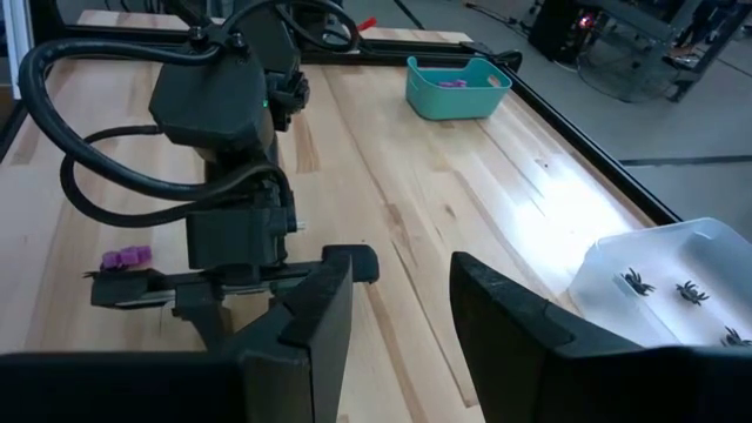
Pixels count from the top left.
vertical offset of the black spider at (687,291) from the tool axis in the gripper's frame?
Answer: down: 16.6 cm
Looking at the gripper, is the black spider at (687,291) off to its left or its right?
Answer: right
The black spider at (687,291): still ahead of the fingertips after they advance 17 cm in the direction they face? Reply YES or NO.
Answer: YES
